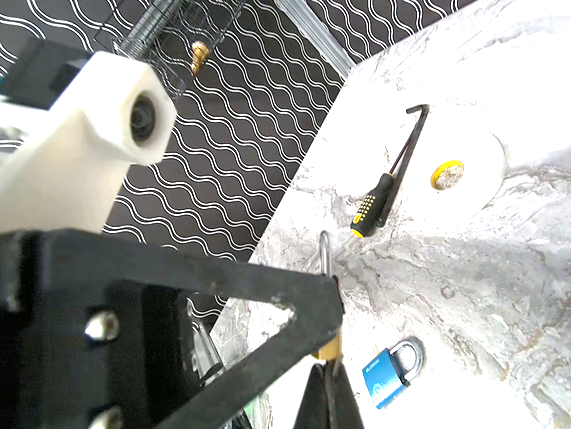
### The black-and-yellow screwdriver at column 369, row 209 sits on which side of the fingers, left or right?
Right.

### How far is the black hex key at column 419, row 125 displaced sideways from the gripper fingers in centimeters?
Right 14.0cm.

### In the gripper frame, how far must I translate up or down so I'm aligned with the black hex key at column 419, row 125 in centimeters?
Up 0.7cm.

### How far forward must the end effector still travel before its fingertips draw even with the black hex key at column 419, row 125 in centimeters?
37.1cm.

